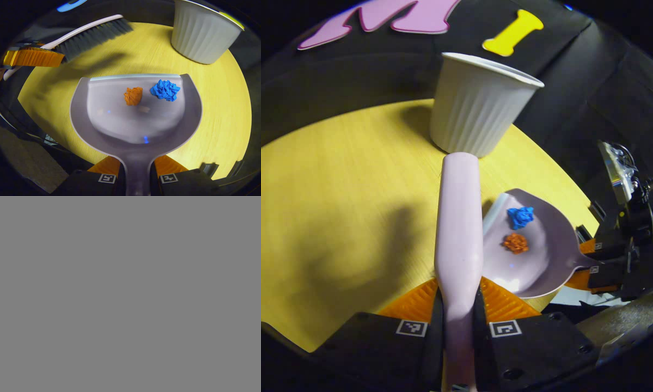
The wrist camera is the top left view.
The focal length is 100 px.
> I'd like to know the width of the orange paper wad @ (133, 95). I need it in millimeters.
The orange paper wad @ (133, 95): about 32 millimeters.
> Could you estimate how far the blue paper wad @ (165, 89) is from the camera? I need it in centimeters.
Estimated at 16.9 centimeters.
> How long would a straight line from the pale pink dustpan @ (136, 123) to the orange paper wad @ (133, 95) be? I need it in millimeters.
It's about 55 millimeters.
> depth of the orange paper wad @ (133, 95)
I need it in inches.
Roughly 6.9 inches.
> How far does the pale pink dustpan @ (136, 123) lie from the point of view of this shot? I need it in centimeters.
That's 16.8 centimeters.
